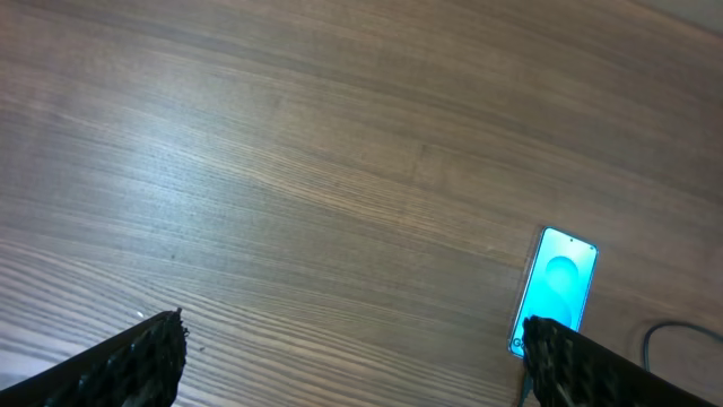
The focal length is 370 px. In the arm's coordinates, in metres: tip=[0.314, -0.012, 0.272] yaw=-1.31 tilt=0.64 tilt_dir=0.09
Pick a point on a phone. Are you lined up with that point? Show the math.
Phone: pixel (566, 256)
Going straight down, the gripper lands at: (324, 284)
Error right in the image ≈ 0.271 m
Error up in the image ≈ 0.032 m
Image right, in the arm's axes = (cos(yaw), sin(yaw)) = (cos(-1.31), sin(-1.31)) = (0.258, -0.966)
Image up, in the arm's axes = (-sin(yaw), cos(yaw)) = (0.966, 0.258)
Move = error right * image right + error up * image up = 0.271 * (0.258, -0.966) + 0.032 * (0.966, 0.258) = (0.101, -0.254) m
Target = tip + move = (0.314, -0.012) + (0.101, -0.254) = (0.415, -0.266) m
Length of the move = sqrt(0.101^2 + (-0.254)^2) = 0.273 m
Lined up (within 0.02 m)? 0.273 >= 0.02, so no
